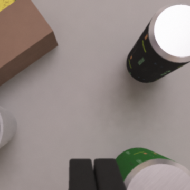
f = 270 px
Which object, the can at [169, 42] or the block at [0, 48], has more distance to the camera?
=> block
how far the point at [117, 141] from the can at [169, 42]
Answer in inches. Leave out the unit.
=> 6.5
Estimate the distance between the camera and the point at [65, 171]. Answer in inches. Leave out the unit.
=> 13.7
Relative to the camera, is the point at [131, 26] farther off than the point at [151, 76]? Return a boolean.
=> True
